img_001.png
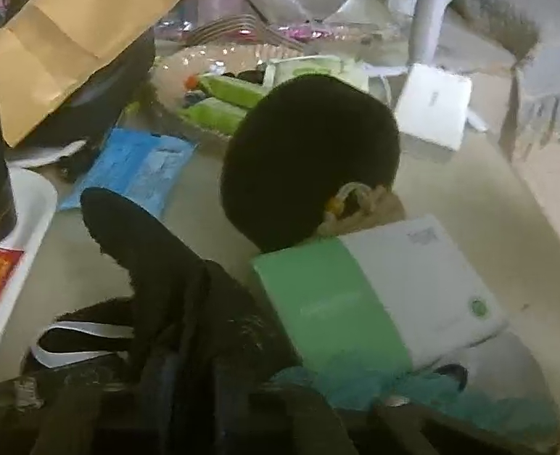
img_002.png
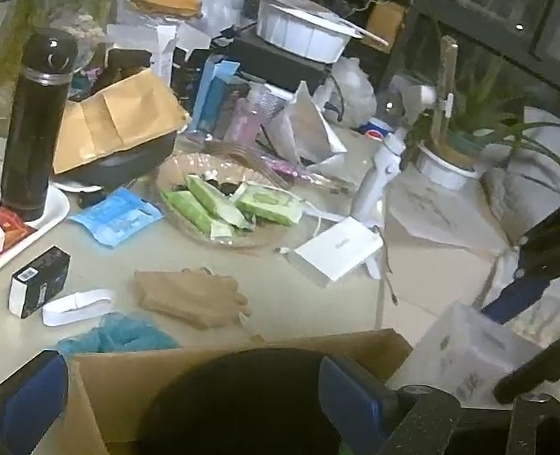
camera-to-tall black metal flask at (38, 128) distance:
58cm.
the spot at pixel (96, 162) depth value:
70cm.
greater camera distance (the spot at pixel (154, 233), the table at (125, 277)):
The spot at pixel (154, 233).
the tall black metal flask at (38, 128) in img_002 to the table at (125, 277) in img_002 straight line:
21cm.
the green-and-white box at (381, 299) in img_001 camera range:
28cm.
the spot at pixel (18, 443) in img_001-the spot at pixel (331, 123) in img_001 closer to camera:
The spot at pixel (18, 443) in img_001.
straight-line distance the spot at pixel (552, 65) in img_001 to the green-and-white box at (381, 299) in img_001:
138cm.
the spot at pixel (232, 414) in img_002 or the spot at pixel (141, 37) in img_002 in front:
The spot at pixel (232, 414) in img_002.
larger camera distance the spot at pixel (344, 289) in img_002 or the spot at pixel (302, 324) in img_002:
The spot at pixel (344, 289) in img_002.
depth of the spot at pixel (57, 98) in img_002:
57cm.
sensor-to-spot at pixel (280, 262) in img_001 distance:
29cm.
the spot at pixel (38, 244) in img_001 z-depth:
34cm.
